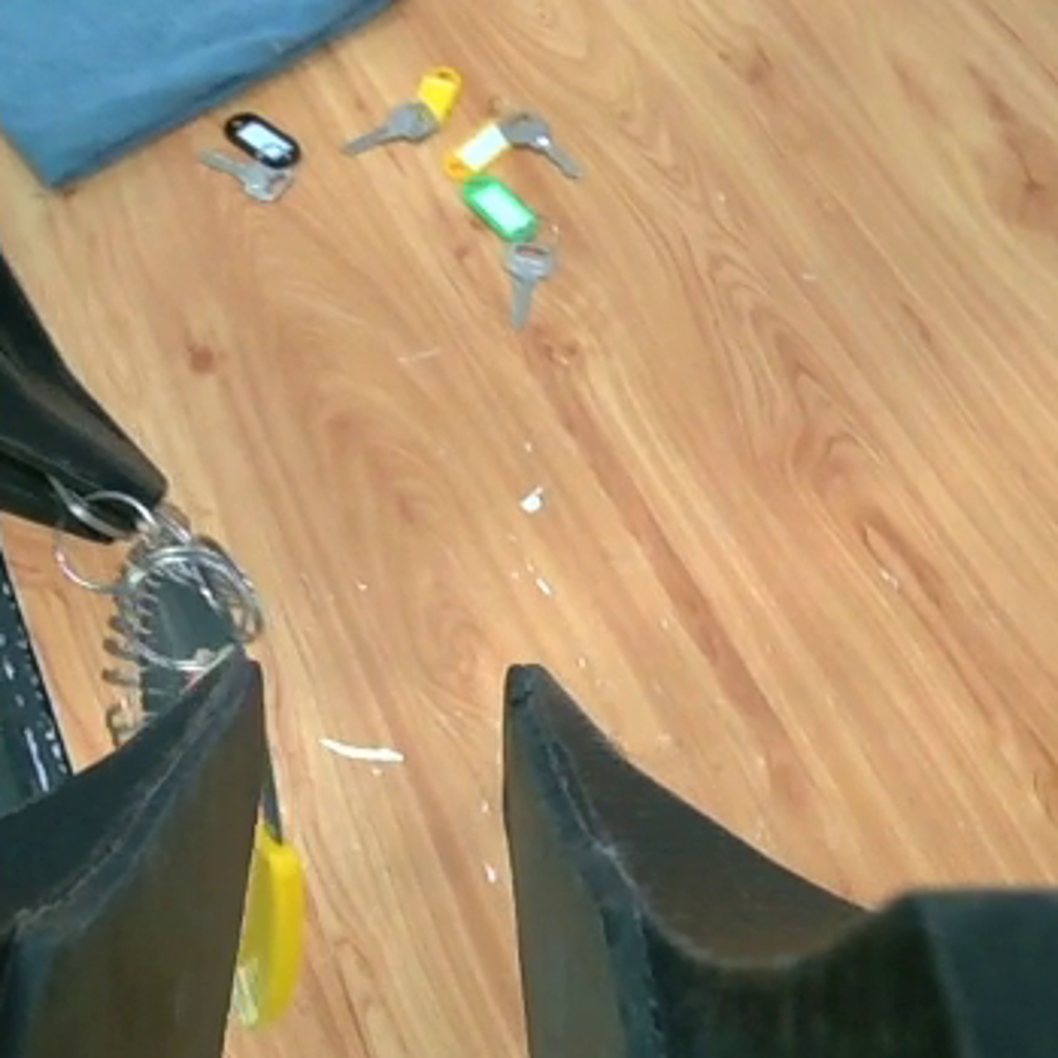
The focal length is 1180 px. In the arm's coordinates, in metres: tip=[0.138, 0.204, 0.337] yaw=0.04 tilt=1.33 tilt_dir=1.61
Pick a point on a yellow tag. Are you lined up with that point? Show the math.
Yellow tag: pixel (274, 895)
Where the gripper would land if it went straight down: (396, 985)
Offset right in the image: about -0.019 m
Offset up in the image: about -0.011 m (measured parallel to the ground, though from here the point appears above the landing spot)
Image right, in the arm's axes = (cos(yaw), sin(yaw)) = (cos(0.04), sin(0.04)) = (0.999, 0.040)
Image up, in the arm's axes = (-sin(yaw), cos(yaw)) = (-0.040, 0.999)
Move = offset right * image right + offset up * image up = -0.019 * (0.999, 0.040) + (-0.011) * (-0.040, 0.999) = (-0.019, -0.012) m
Goal = tip + move = (0.138, 0.204) + (-0.019, -0.012) = (0.119, 0.192) m
Distance to move = sqrt((-0.019)^2 + (-0.012)^2) = 0.022 m
Lined up (within 0.02 m)? 0.022 >= 0.02, so no
